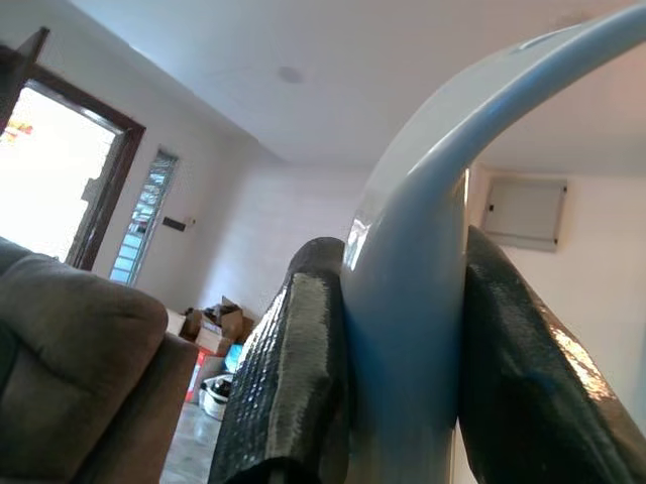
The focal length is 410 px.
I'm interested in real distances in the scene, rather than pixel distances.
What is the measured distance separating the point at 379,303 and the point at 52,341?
1041 mm

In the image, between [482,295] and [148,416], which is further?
[148,416]

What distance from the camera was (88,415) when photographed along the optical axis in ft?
2.70

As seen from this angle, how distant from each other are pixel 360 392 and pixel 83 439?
0.97 meters

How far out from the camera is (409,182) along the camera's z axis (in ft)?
0.20

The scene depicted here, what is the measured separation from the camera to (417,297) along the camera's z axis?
6.3 centimetres

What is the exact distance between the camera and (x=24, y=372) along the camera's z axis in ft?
2.82

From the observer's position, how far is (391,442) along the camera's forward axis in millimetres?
70

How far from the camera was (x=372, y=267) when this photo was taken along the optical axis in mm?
64

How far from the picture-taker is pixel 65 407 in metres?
0.82

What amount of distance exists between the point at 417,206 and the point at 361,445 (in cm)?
4.2

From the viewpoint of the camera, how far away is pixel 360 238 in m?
0.07

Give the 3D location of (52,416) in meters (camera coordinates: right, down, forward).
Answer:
(-0.544, 0.362, 0.817)

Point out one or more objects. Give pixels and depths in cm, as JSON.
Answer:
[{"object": "grey handle", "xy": [404, 304], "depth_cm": 6.3}]

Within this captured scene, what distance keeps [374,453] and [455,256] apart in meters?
0.04

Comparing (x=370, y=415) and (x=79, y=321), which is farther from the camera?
(x=79, y=321)

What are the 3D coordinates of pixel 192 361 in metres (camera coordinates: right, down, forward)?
(-0.304, 0.288, 0.940)
